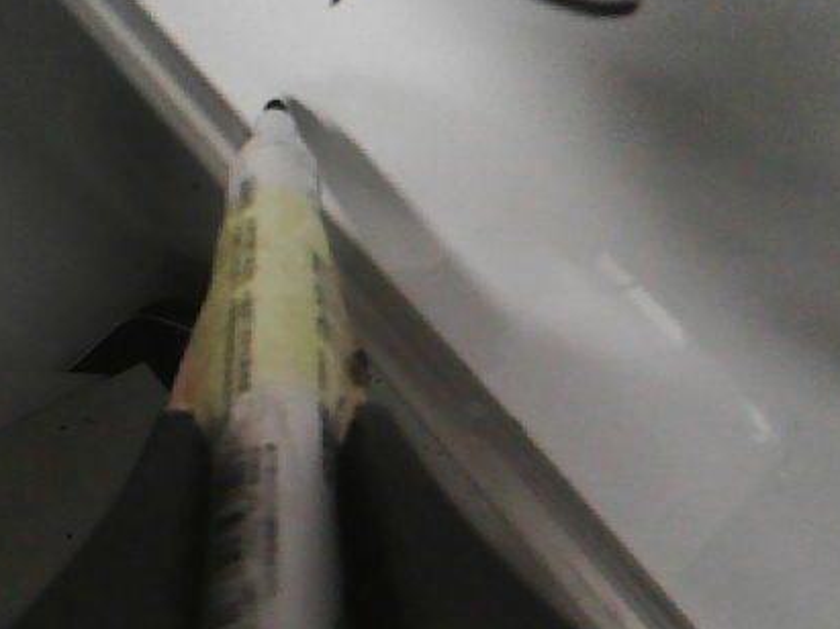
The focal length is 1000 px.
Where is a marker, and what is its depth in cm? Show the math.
Position in the image: (270, 384)
Edges: (197, 415), (348, 415)
Size in pixels = 348 - 197 = 151 px
True size ≈ 1.7 cm
Distance from the camera = focal length × true size / size in pixels = 1000 × 1.7 / 151 = 11.3 cm
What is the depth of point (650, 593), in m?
0.176
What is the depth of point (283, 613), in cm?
8.5
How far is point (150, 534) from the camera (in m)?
0.087
